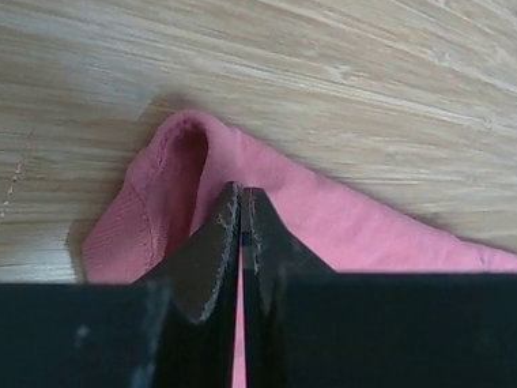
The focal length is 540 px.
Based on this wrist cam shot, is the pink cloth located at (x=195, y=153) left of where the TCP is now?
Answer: yes
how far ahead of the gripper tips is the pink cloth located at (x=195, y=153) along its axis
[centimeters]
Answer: around 1.0 centimeters
